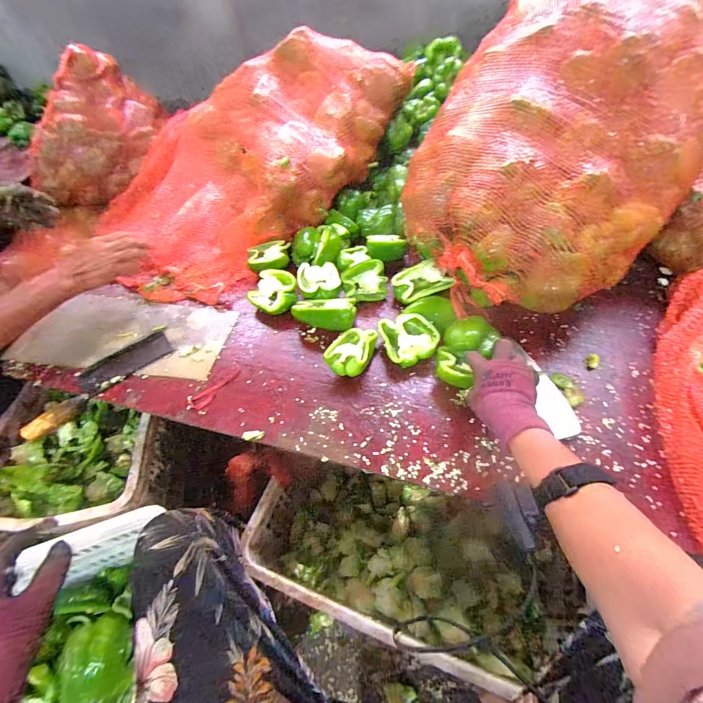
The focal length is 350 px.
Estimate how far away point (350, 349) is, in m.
0.591
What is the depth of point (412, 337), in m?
0.604
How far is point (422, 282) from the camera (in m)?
0.691
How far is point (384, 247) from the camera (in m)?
0.770
